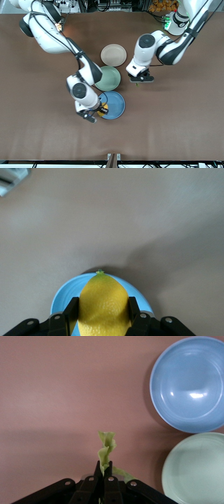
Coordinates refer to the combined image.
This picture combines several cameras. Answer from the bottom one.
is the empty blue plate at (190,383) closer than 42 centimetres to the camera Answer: Yes
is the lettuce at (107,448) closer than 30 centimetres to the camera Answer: Yes
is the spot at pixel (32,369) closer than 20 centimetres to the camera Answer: No
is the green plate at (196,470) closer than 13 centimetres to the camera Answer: No
